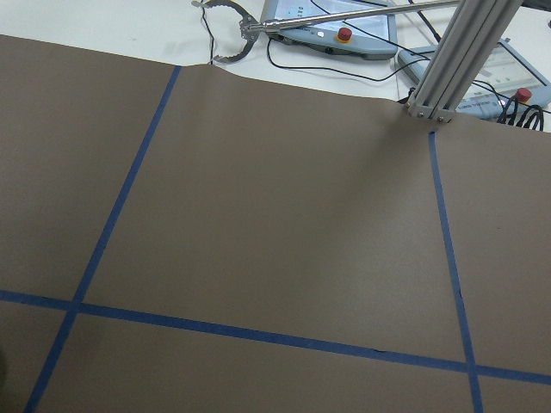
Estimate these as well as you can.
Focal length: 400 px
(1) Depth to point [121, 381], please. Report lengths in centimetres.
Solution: 35.5 cm
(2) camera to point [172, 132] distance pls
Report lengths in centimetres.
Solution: 53.6 cm
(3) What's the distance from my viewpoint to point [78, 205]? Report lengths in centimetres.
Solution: 45.4 cm
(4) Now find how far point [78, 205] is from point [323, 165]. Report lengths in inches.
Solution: 12.0 in
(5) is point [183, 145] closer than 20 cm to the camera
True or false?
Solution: false
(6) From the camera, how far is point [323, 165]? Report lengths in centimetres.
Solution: 53.7 cm
